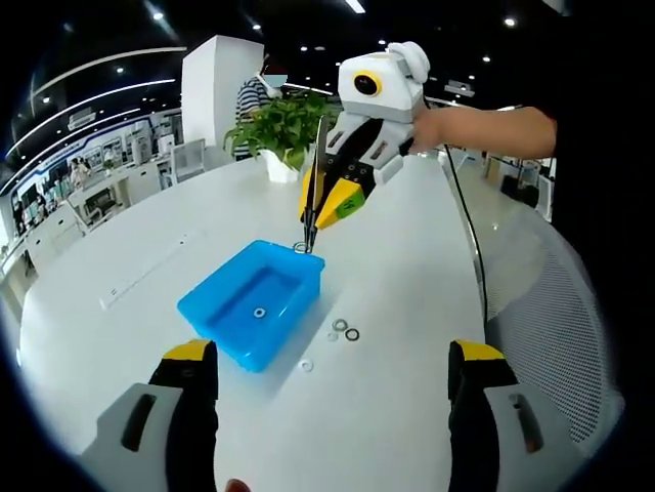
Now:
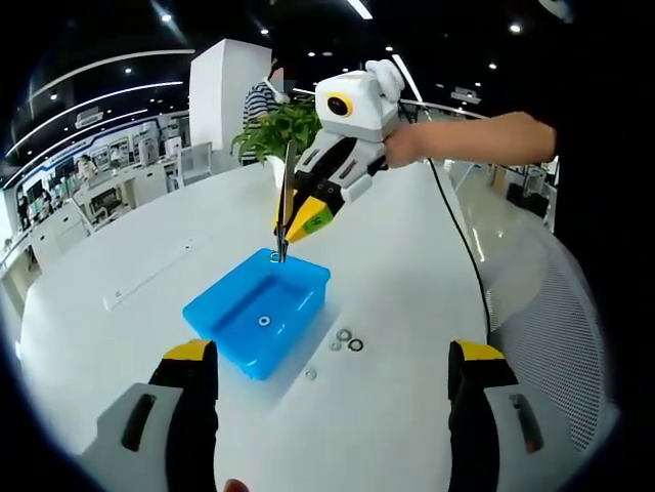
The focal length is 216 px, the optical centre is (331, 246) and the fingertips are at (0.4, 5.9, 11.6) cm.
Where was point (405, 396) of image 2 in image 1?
[404, 387]
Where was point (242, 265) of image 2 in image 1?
[235, 258]
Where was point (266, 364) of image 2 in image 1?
[262, 356]
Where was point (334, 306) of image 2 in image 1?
[329, 296]
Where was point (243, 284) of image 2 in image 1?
[237, 276]
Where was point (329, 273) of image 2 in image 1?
[323, 262]
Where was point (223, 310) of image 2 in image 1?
[218, 302]
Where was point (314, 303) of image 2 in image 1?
[309, 294]
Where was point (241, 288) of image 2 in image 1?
[235, 280]
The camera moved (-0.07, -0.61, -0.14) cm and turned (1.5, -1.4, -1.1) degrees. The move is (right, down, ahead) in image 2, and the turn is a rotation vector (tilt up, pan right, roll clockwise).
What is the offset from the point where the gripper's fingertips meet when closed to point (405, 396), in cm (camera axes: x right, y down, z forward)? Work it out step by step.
Match in image 1: (404, 387)
Lens distortion: too large to triangulate
Depth by eye ≈ 18.1 cm
Right of the camera ≈ 8.0 cm
Down from the camera ≈ 16.1 cm
From the fingertips = (right, down, depth) - fingertips = (8.0, 16.1, 18.1) - (0.4, 5.9, 11.6) = (7.6, 10.2, 6.5) cm
Between the fingers? no
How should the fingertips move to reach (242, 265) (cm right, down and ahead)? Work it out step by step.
Match in image 1: (235, 258)
Lens distortion: small
With the camera's turn undone = (235, 258) rotated by (-1.5, 1.4, 1.1) degrees = (241, 262)
Disparity in y = 262 - 265 = -3 px, too small to triangulate
Depth by eye ≈ 28.6 cm
Right of the camera ≈ -12.6 cm
Down from the camera ≈ 2.8 cm
From the fingertips = (right, down, depth) - fingertips = (-12.6, 2.8, 28.6) - (0.4, 5.9, 11.6) = (-13.0, -3.1, 17.0) cm
Between the fingers? no
